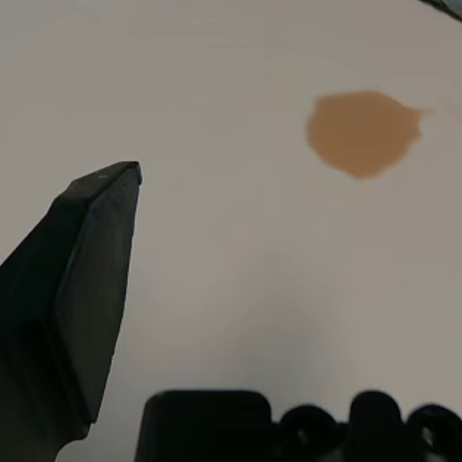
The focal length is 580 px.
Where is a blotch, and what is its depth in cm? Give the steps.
Location: (364, 131)
Opposite edges: (313, 110), (407, 152)
Apparent size = sqrt((407 - 313)**2 + (152 - 110)**2) = 103 px
Physical size ~ 5.0 cm
Distance = focal length * physical size / apparent size = 580 * 5.0 / 103 = 28.2 cm
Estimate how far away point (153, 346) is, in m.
0.197
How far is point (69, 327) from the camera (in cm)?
8.1
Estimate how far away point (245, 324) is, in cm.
20.8
